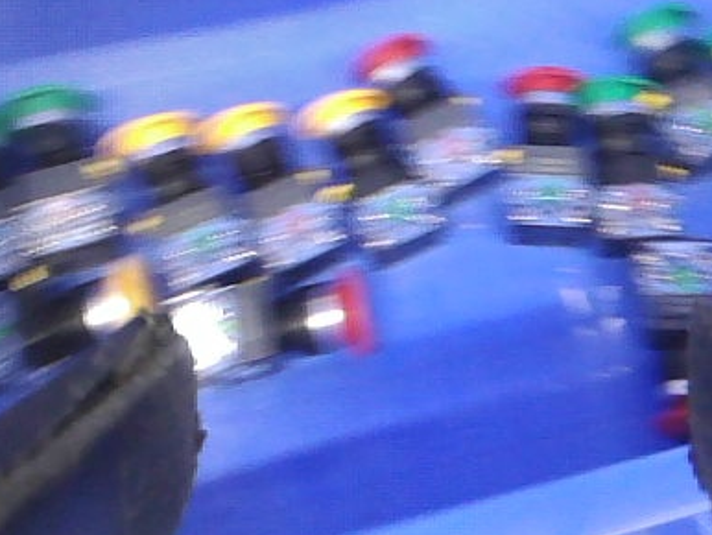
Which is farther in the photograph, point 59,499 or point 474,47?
point 474,47

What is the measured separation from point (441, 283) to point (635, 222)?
8.8 cm

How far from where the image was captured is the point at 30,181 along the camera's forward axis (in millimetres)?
391

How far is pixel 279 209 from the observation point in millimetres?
385

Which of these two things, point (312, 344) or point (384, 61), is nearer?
point (312, 344)

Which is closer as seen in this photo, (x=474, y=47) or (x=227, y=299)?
(x=227, y=299)

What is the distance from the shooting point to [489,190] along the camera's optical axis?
1.350 ft

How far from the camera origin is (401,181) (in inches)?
15.29

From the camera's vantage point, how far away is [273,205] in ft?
1.266

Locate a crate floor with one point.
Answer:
[581, 390]

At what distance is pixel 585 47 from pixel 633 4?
0.122ft

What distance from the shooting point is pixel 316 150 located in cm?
42.1

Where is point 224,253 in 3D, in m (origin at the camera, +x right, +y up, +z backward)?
(-0.054, 0.006, -0.379)

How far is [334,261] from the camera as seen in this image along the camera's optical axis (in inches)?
15.50

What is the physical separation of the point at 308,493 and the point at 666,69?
0.240m

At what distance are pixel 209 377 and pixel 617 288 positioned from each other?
0.176 m

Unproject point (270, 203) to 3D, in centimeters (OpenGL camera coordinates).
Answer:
(-3.6, 2.7, -38.6)

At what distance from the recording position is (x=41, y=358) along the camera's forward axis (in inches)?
14.77
